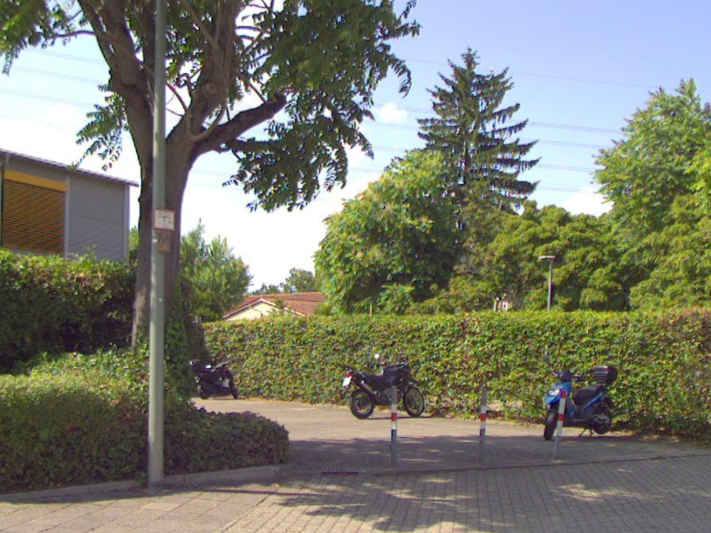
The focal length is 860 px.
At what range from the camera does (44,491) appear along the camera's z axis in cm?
759

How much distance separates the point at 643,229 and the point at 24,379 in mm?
23923

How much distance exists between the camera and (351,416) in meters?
16.8

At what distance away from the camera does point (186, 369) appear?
10.2 metres

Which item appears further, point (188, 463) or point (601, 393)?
point (601, 393)

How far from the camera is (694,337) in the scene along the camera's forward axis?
53.3 feet

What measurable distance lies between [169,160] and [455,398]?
38.8 feet

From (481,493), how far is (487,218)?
79.6ft

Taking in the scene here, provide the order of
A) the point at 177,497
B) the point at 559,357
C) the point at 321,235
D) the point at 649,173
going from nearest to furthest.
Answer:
1. the point at 177,497
2. the point at 559,357
3. the point at 649,173
4. the point at 321,235

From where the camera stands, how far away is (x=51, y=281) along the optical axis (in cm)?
977

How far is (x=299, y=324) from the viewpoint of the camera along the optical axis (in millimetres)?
24349

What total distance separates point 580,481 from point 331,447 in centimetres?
316

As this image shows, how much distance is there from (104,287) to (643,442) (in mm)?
8310

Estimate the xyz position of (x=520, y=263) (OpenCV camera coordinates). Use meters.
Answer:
(5.64, -0.05, 30.70)

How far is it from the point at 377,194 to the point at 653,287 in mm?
10589

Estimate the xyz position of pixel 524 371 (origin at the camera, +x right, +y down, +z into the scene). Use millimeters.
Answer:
(3489, 2125, 18269)

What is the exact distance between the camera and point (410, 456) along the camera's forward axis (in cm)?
1063

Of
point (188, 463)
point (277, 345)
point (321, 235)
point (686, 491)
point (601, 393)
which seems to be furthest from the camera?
point (321, 235)

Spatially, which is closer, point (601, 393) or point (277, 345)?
point (601, 393)

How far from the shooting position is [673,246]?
25418 mm

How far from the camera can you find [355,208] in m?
34.9

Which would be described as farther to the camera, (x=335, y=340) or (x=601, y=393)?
(x=335, y=340)

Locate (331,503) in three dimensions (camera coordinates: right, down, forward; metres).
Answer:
(-0.23, 2.12, 7.83)
